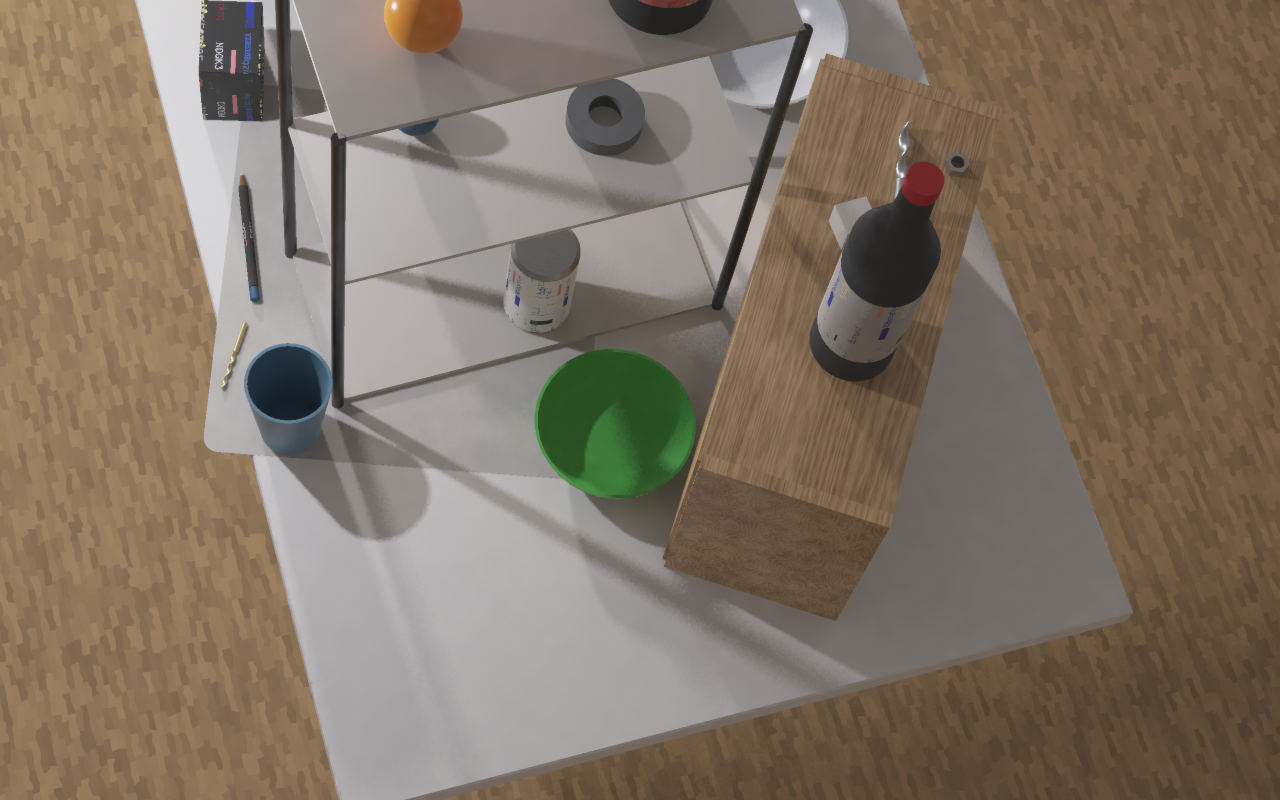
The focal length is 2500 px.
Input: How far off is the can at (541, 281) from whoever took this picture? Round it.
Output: 8 feet
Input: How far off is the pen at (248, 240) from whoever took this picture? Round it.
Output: 8 feet
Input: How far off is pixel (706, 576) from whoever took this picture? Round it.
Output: 8 feet
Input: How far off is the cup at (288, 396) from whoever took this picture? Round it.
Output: 8 feet
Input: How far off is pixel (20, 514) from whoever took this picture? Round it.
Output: 10 feet
